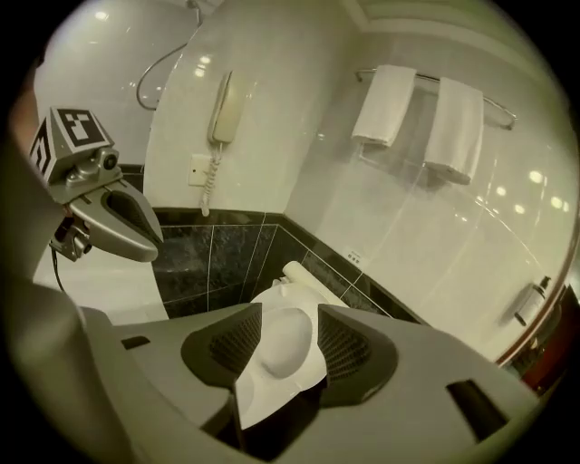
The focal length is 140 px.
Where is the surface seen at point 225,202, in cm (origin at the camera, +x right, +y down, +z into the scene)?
(-23.8, -12.4, 45.8)

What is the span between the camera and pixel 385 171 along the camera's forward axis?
1.244 feet

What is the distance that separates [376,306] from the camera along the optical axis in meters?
0.42

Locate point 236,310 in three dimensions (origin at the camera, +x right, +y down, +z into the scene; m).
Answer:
(-0.032, 0.044, 0.073)

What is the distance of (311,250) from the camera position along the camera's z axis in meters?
0.60

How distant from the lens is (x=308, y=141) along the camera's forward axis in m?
0.54

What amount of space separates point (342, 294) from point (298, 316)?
215 millimetres

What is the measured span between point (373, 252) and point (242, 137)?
57.9cm

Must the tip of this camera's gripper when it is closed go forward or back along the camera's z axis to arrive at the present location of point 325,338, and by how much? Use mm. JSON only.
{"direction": "back", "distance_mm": 27}

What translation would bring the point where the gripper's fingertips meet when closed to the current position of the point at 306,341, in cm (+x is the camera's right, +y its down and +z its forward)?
(5.6, 27.9, 26.7)

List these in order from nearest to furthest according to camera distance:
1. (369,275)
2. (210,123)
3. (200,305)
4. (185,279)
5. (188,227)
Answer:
(210,123) < (188,227) < (369,275) < (185,279) < (200,305)

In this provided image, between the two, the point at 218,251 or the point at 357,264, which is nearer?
the point at 357,264

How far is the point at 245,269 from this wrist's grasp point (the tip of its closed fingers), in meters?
0.70

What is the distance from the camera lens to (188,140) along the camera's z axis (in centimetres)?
27.3

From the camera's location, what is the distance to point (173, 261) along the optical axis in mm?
420

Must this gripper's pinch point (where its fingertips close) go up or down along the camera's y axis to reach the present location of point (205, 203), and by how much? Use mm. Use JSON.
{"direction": "up", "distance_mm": 151}

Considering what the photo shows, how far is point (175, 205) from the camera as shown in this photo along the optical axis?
1.115 feet

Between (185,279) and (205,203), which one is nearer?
(205,203)

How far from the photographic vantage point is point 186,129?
0.25m

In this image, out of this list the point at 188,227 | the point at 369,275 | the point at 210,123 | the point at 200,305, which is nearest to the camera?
the point at 210,123

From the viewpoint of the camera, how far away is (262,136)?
407 millimetres

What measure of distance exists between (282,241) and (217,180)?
0.43 metres

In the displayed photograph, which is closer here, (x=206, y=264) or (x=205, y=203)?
(x=205, y=203)

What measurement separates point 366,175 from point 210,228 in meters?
0.60

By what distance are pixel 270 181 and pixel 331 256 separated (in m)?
0.39

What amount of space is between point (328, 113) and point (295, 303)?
77.9 cm

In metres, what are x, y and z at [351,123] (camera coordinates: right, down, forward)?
(0.237, -0.449, 0.426)
